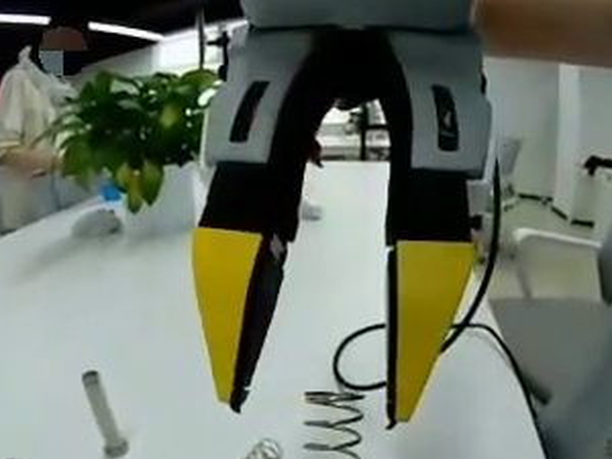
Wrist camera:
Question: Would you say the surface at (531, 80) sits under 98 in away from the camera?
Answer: no

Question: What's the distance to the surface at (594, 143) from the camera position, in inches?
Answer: 144.3 in

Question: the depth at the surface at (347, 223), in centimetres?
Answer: 75.7 cm

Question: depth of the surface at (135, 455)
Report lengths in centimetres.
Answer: 22.3 cm

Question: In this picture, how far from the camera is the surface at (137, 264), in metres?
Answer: 0.610 m

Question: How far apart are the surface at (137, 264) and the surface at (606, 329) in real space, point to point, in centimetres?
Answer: 59.0 cm

